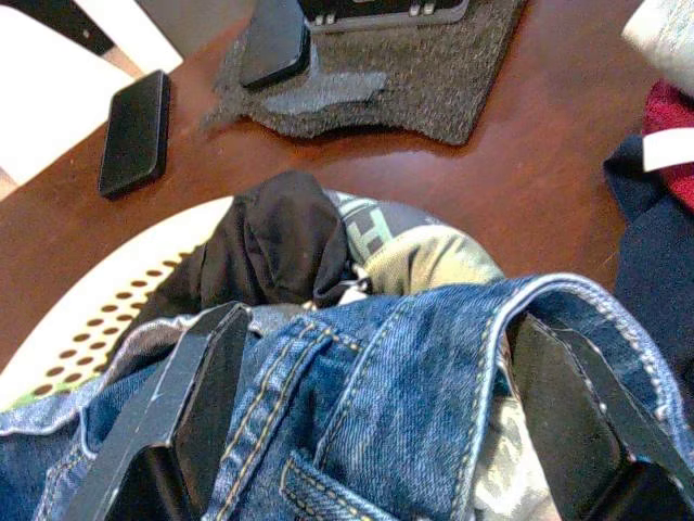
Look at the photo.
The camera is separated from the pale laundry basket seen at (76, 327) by 26.4 centimetres.
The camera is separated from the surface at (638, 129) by 22.4 centimetres.
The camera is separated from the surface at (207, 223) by 26.0 centimetres.
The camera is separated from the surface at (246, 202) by 23.7 centimetres.
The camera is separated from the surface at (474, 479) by 10.0 centimetres.
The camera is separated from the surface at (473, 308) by 10.6 centimetres.
